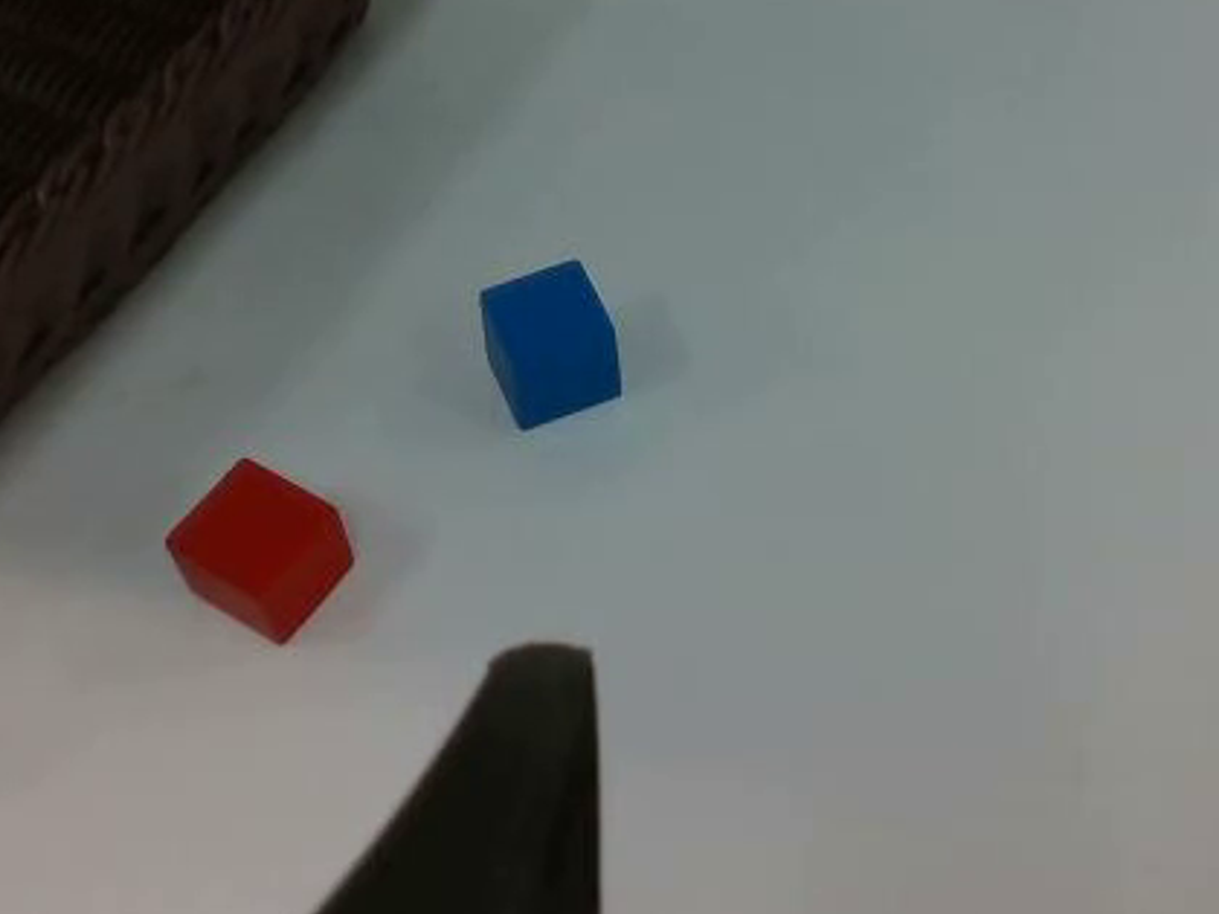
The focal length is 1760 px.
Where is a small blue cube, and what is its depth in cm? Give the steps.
Position in the image: (550, 346)
Opposite edges: (526, 273), (576, 412)
Size in pixels = √((576 − 526)² + (412 − 273)²) = 148 px
Real size ≈ 4.0 cm
Depth = focal length × real size / size in pixels = 1760 × 4.0 / 148 = 47.6 cm
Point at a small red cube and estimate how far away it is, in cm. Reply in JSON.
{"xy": [262, 546], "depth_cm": 42.2}
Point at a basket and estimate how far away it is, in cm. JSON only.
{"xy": [242, 76], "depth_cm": 48.3}
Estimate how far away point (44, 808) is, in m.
0.410
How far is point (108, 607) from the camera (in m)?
0.444
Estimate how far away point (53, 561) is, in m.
0.453
